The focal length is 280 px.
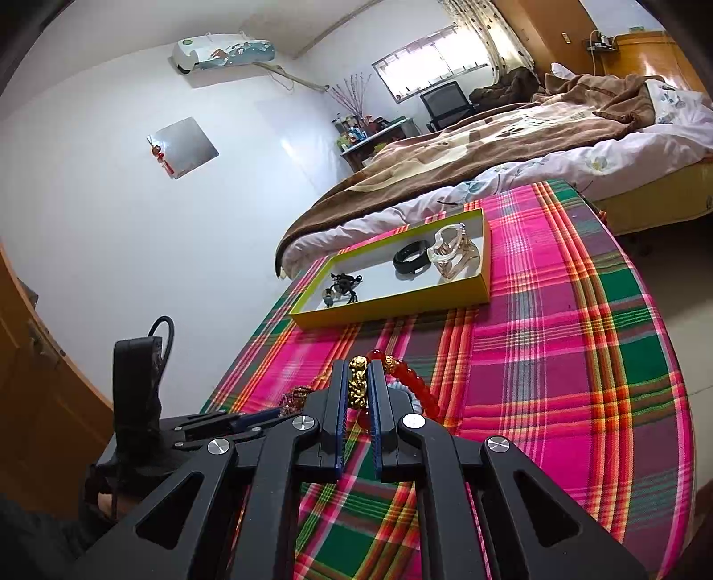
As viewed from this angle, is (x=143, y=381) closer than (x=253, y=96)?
Yes

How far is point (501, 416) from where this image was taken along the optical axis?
0.155 metres

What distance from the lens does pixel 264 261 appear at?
1.720 meters

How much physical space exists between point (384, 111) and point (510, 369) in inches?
121.12

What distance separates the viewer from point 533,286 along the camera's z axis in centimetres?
22.1

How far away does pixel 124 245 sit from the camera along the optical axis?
1.018 meters

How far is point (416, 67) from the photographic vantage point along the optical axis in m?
2.009

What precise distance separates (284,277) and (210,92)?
162.4cm

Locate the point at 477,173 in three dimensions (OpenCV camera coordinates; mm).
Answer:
(353, -364, 675)

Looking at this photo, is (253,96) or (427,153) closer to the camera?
(427,153)

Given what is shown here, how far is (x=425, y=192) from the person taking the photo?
0.765 meters

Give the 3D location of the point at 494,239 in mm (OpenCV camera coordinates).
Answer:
(179, -77, 313)

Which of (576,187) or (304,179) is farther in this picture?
(304,179)

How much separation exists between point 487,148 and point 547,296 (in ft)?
2.847

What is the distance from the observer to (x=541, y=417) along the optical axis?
0.135 meters

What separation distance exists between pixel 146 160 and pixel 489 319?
1.808 metres

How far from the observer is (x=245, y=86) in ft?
5.587
